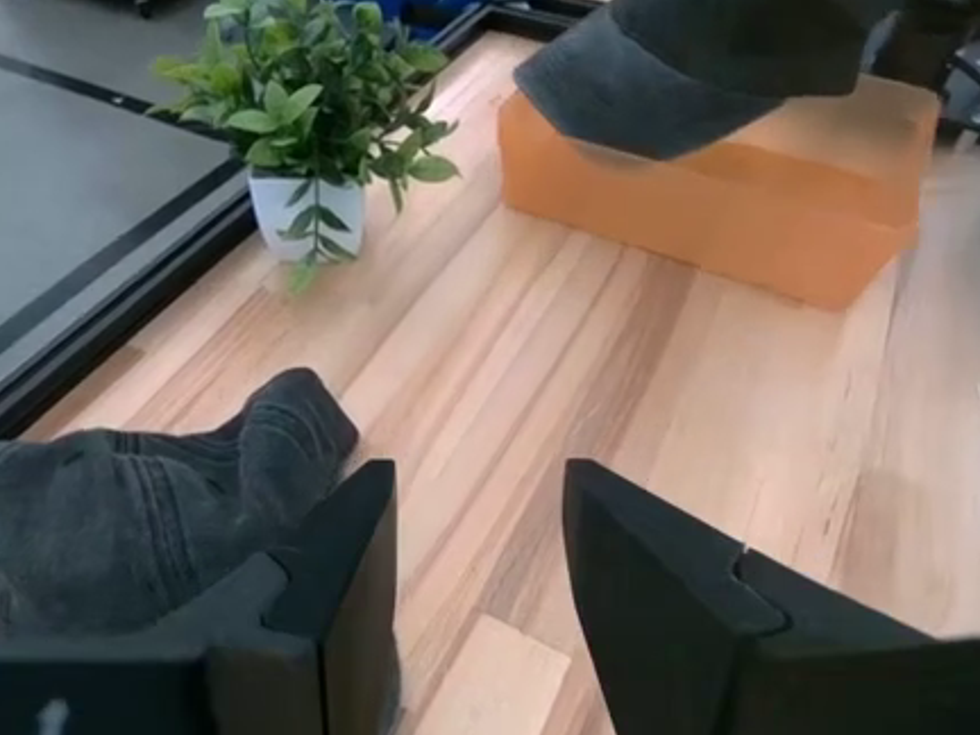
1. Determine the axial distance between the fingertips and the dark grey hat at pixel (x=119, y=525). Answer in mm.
around 143 mm
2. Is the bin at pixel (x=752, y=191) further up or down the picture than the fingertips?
up
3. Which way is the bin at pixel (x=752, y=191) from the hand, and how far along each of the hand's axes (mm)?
179 mm to the right / 9 mm up / 328 mm forward
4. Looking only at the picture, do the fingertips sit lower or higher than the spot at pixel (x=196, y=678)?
higher
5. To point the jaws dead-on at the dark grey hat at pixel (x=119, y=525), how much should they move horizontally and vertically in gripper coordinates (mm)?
123 mm to the left / 94 mm down
